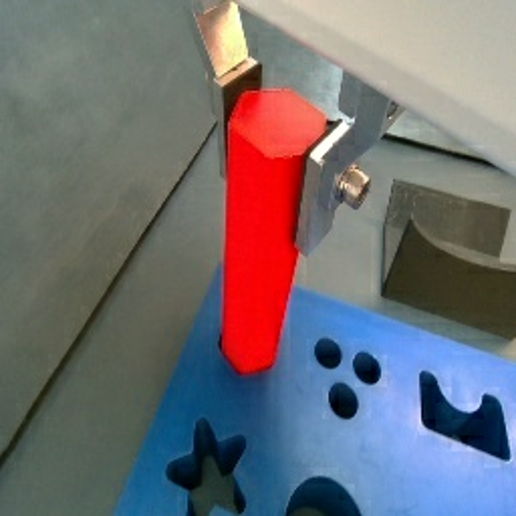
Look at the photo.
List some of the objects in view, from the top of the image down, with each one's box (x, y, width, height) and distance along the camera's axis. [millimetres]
1. gray curved block: [383, 181, 133, 158], 264 mm
2. blue shape sorter board: [117, 272, 399, 244], 195 mm

